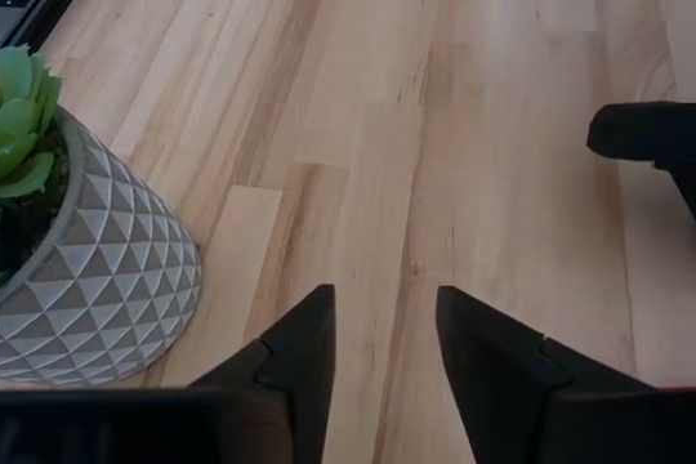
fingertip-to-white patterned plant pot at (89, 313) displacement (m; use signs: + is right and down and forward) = [-0.131, 0.045, 0.072]
